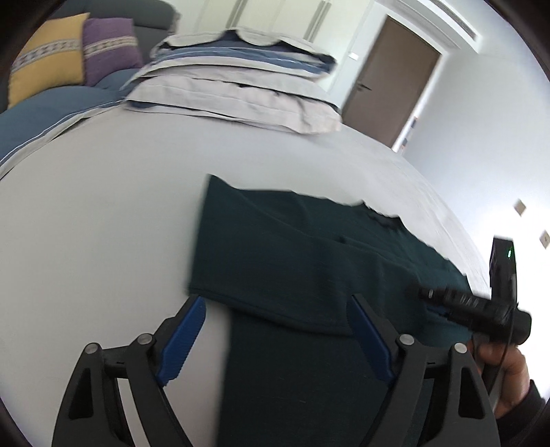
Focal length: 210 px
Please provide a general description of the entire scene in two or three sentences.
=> A dark garment lies partly folded on a broad white surface that appears to be a bed, with black gripper jaws in the foreground and a hand holding a black device at the right. Folded bedding and yellow and purple cushions are visible in the background. A brown door stands beyond the bed.
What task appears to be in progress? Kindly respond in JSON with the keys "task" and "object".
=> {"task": "folding", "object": "dark garment"}
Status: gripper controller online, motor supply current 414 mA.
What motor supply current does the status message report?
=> The reported motor supply current is 414 mA.
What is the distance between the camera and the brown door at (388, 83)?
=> 1.882 m
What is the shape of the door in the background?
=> The door is rectangular.
